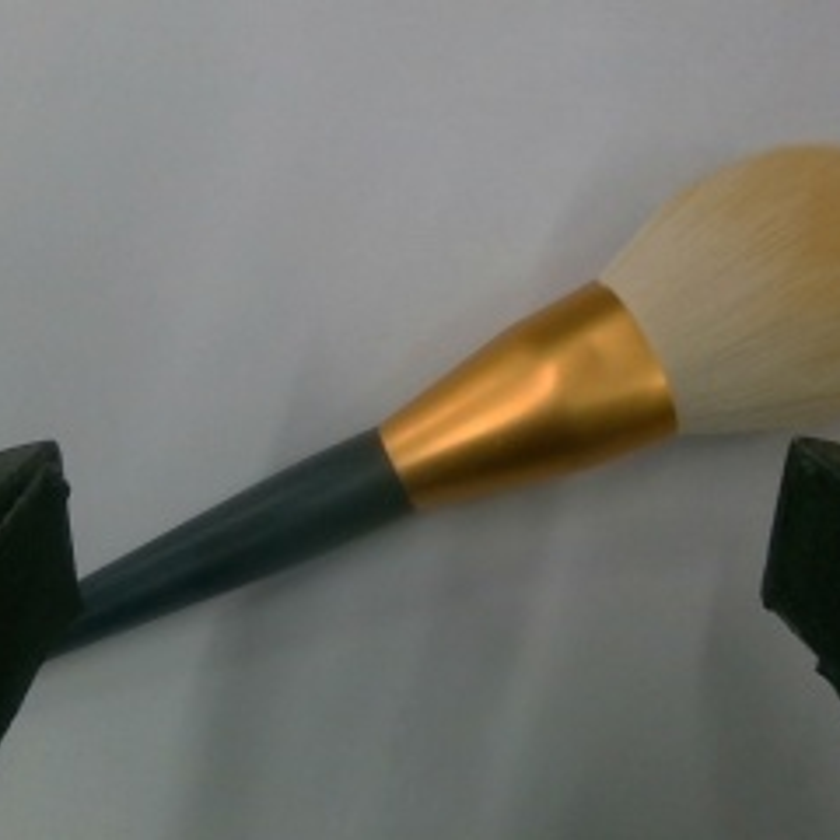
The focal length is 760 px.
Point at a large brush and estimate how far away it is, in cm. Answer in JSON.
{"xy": [775, 295], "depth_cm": 11.1}
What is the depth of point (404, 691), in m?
0.141
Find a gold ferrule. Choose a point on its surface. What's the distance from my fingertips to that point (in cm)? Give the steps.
Where the fingertips would meet: pixel (405, 471), depth ≈ 11.4 cm
Gold ferrule: pixel (554, 400), depth ≈ 12.3 cm
Ahead = object depth − fingertip depth = 12.3 − 11.4 = 0.9 cm
Right of the fingertips ≈ 2.5 cm
Down from the fingertips ≈ -1.1 cm
Distance = √(ahead² + right² + down²) = √(0.9² + 2.5² + (-1.1)²) = 2.9 cm
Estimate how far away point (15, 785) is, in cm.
14.9
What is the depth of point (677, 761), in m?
0.133
